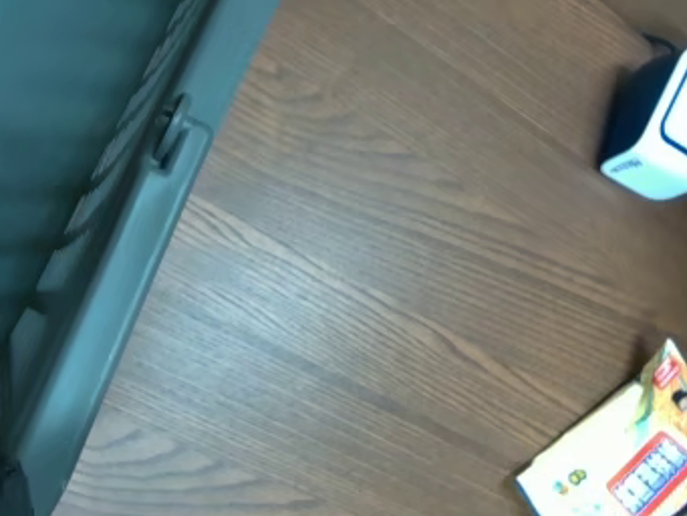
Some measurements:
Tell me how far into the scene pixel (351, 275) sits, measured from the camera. That's 516 millimeters.
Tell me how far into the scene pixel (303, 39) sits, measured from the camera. That's 517 millimeters.
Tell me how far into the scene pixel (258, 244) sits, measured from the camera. That's 490 millimeters.
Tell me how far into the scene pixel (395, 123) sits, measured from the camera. That's 543 millimeters.
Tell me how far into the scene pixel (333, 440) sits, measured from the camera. That's 499 millimeters.
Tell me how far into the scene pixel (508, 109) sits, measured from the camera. That's 590 millimeters.
